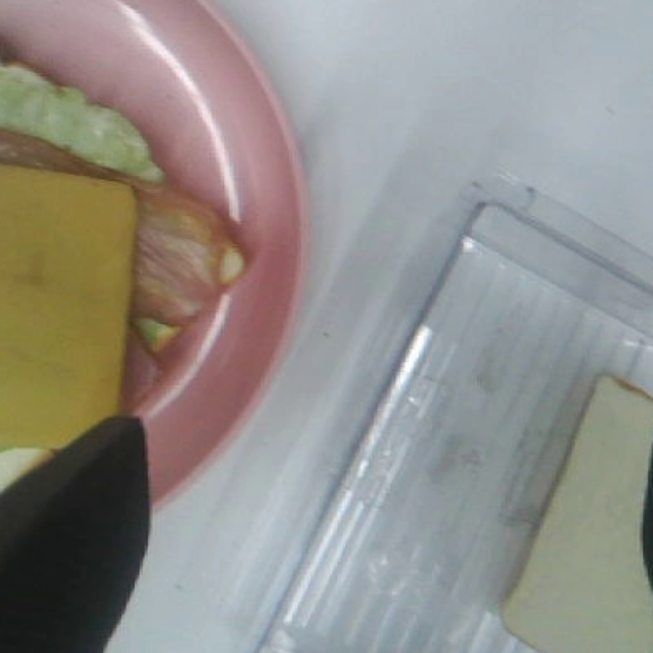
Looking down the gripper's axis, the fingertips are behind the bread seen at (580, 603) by 5.3in.
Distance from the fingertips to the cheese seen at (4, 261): 6.5in.
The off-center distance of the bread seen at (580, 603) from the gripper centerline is 2.6in to the right.
